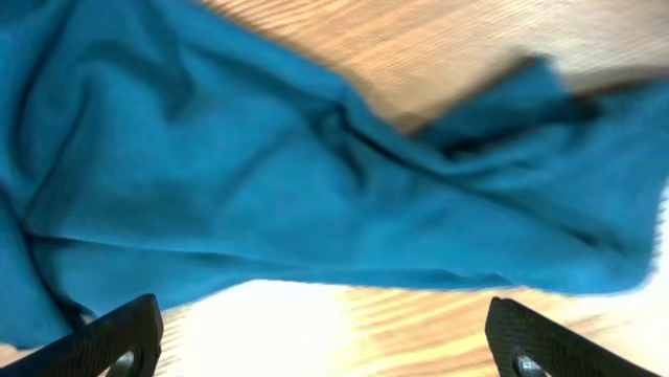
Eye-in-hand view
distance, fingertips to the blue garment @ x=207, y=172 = 0.112 m.
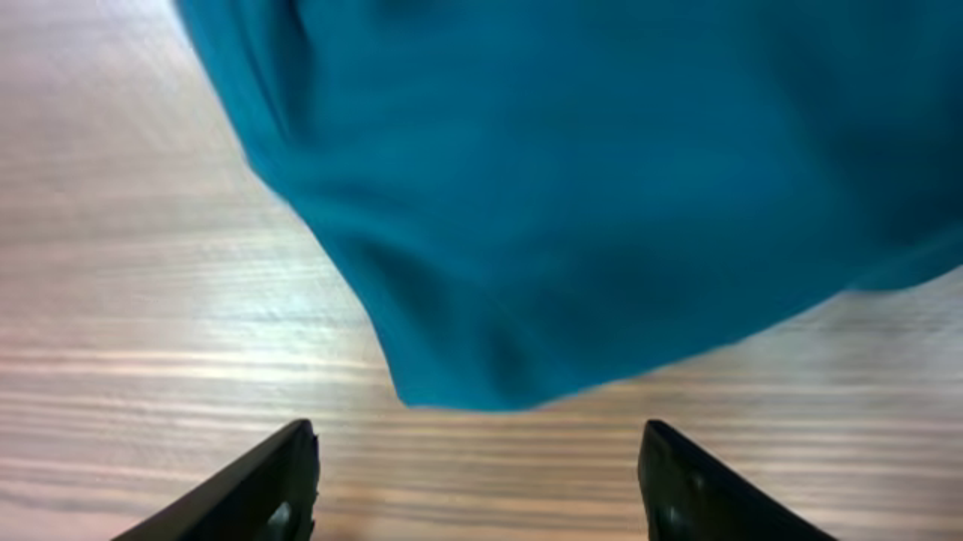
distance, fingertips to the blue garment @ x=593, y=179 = 0.090 m.
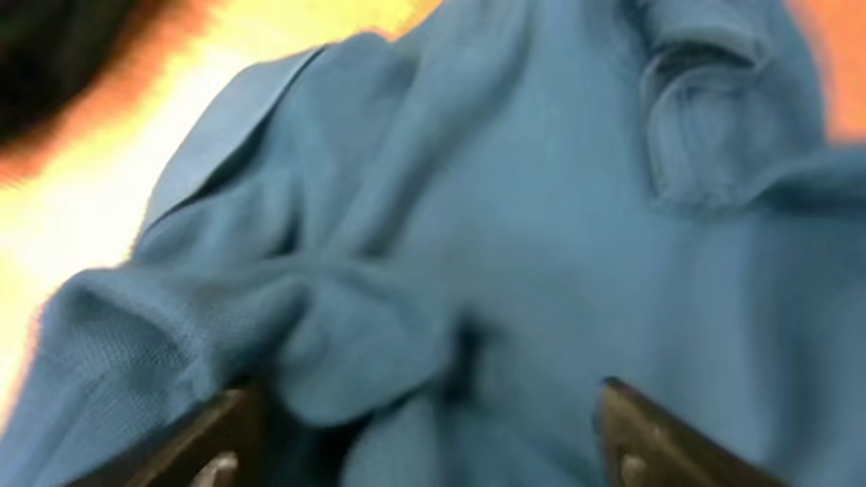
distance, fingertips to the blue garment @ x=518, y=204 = 0.111 m.
